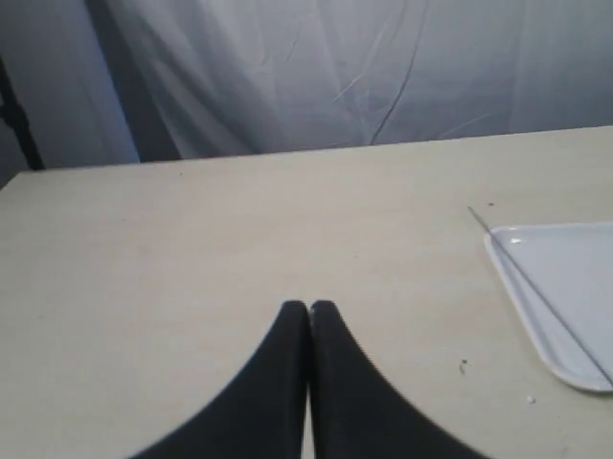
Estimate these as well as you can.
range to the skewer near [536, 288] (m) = 0.42
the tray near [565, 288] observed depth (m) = 0.41
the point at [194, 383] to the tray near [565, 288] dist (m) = 0.32
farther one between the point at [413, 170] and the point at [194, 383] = point at [413, 170]
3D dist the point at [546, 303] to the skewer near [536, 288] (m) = 0.02
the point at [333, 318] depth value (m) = 0.10
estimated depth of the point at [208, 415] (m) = 0.07
